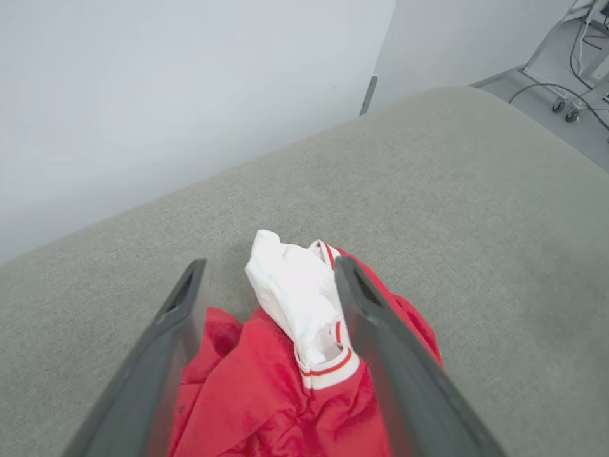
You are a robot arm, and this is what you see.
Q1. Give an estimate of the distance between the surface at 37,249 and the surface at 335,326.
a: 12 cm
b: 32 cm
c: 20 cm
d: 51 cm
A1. b

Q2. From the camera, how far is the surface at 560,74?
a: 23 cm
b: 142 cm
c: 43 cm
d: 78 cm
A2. b

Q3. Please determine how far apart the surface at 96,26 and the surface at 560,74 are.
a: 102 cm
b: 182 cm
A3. b

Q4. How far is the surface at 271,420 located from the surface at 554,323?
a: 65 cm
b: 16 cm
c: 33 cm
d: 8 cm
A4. c

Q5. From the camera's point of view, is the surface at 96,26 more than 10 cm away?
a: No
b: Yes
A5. b

